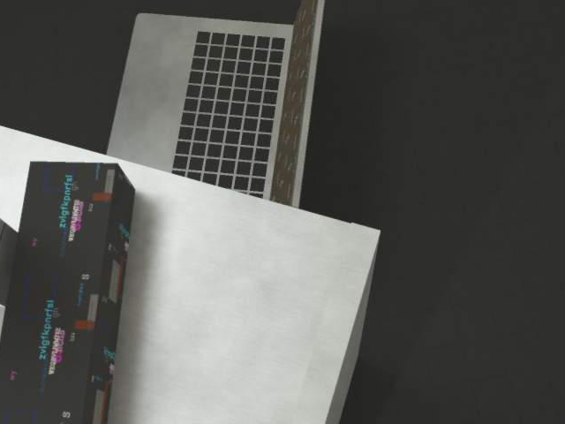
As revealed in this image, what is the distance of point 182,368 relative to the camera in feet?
1.342

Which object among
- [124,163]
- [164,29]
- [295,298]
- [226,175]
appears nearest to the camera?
[295,298]

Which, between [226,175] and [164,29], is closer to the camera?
[226,175]

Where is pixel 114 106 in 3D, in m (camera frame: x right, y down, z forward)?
(-0.208, -0.131, 0.966)

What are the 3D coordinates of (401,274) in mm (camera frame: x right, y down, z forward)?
(134, 70, 872)

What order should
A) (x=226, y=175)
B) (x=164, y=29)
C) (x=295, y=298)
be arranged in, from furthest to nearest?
(x=164, y=29), (x=226, y=175), (x=295, y=298)

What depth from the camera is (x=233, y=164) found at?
0.916 meters

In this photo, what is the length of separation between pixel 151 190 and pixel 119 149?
0.507m

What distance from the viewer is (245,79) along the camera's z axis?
0.953 metres

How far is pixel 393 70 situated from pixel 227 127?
219 millimetres

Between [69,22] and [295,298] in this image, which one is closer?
[295,298]

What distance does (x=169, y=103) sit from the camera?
3.114 feet

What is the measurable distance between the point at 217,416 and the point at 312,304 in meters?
0.076

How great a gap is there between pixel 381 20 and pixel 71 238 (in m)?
0.684

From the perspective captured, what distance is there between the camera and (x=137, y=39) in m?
0.983

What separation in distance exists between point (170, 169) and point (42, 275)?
0.538 metres

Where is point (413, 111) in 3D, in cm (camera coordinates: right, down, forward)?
(15.9, -12.2, 93.9)

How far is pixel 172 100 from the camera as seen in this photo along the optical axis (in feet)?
3.119

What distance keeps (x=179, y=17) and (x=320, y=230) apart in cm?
63.5

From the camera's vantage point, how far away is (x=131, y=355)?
413 mm

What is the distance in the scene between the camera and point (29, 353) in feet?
1.234

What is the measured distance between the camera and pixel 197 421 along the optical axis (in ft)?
1.310
